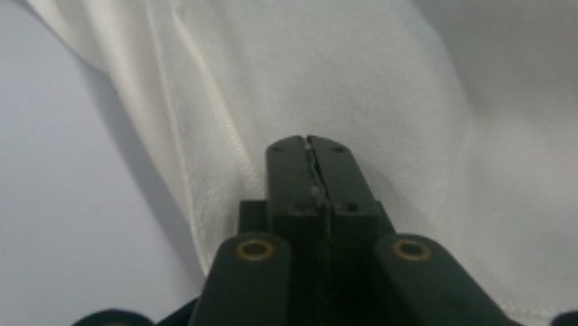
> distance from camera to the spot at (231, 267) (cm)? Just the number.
6.7
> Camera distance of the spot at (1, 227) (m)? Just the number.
0.138
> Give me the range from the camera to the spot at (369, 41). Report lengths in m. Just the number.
0.106
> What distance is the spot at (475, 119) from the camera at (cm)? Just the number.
12.6
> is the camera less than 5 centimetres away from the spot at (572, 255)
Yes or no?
no
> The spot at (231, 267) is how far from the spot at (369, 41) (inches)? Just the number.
2.5
